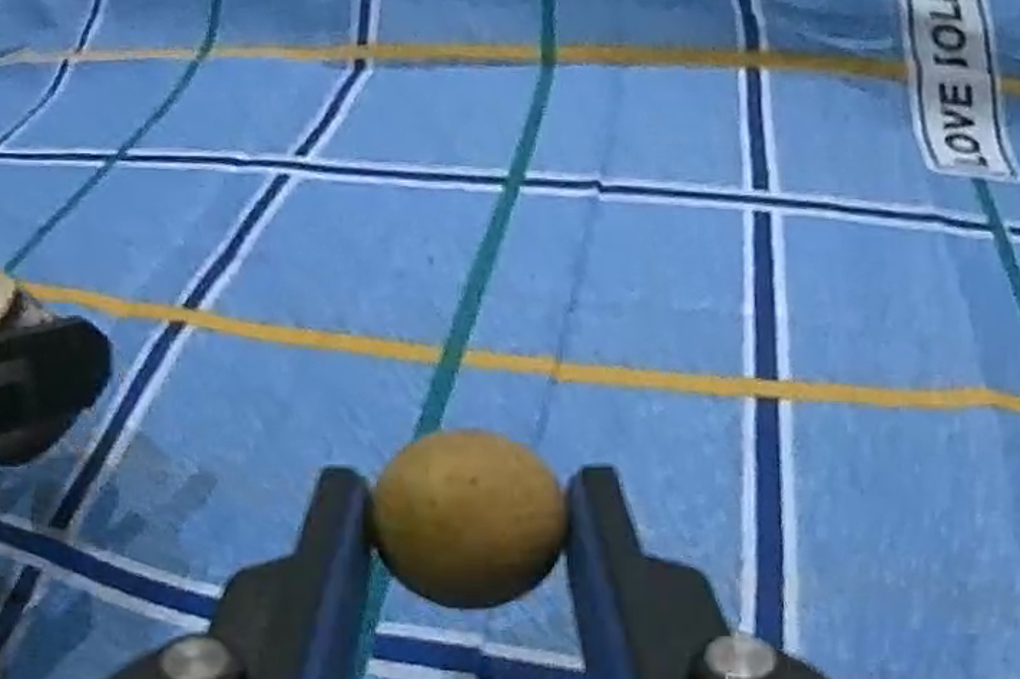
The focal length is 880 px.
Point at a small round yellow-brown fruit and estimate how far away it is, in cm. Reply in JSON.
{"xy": [472, 516], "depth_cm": 10.8}
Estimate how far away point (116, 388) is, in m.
0.216
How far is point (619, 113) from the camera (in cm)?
29.9
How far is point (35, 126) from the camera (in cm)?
35.5
